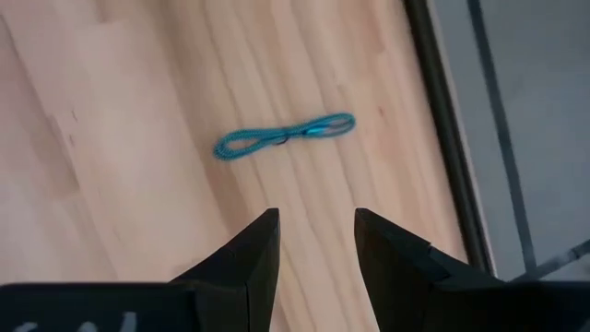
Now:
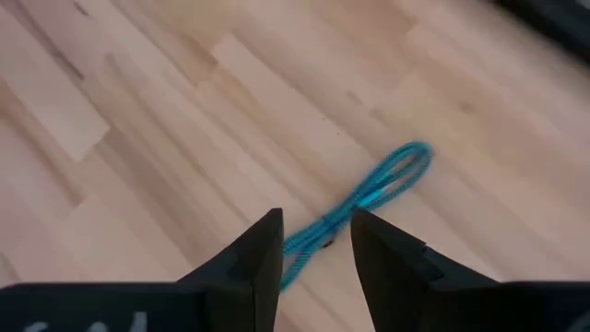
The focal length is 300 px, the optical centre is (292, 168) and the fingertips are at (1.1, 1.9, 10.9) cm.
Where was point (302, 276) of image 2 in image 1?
[253, 155]
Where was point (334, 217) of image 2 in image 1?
[290, 130]
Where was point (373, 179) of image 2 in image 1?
[320, 122]
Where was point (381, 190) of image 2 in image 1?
[321, 129]
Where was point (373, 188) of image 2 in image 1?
[318, 126]
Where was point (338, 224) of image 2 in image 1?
[292, 135]
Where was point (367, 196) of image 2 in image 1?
[312, 128]
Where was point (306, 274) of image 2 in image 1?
[256, 155]
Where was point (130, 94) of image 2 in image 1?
out of view
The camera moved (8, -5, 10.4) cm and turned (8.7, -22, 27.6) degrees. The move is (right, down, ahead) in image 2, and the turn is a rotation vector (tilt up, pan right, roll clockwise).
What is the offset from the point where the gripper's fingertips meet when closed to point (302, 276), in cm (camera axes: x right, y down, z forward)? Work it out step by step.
In image 1: (253, 155)
Lens distortion: small
Corrected for the turn = (253, 155) rotated by (-8.7, 22, -27.6) degrees = (375, 192)
Disparity in y = 192 - 276 = -84 px
Pixels from centre = 192 - 168 = 24 px
Depth = (focal length * move down - pixels from centre * move ahead) / disparity = (300 * (-5) - 24 * 10.4) / (-84) = (-1500 - 249.6) / (-84) = -1749.6 / (-84) = 20.8 cm
Right of the camera = (x - centre x) * depth / focal length = (302 - 292) * 20.8 / 300 = 0.7 cm
Down from the camera = (y - centre y) * depth / focal length = (276 - 168) * 20.8 / 300 = 7.5 cm
From the fingertips = (right, down, depth) - fingertips = (0.7, 7.5, 20.8) - (1.1, 1.9, 10.9) = (-0.4, 5.6, 9.9) cm
Would the fingertips close on that exact spot? no
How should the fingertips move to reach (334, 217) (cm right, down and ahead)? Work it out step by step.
In image 1: (290, 130)
Lens distortion: small
Corrected for the turn = (290, 130) rotated by (-8.7, 22, -27.6) degrees = (398, 150)
Disparity in y = 150 - 217 = -67 px
Pixels from centre = 150 - 168 = -18 px
Depth = (focal length * move down - pixels from centre * move ahead) / disparity = (300 * (-5) - (-18) * 10.4) / (-67) = (-1500 - (-187.2)) / (-67) = -1312.8 / (-67) = 19.6 cm
Right of the camera = (x - centre x) * depth / focal length = (334 - 292) * 19.6 / 300 = 2.7 cm
Down from the camera = (y - centre y) * depth / focal length = (217 - 168) * 19.6 / 300 = 3.2 cm
From the fingertips = (right, down, depth) - fingertips = (2.7, 3.2, 19.6) - (1.1, 1.9, 10.9) = (1.6, 1.3, 8.7) cm
Would the fingertips close on that exact spot? no
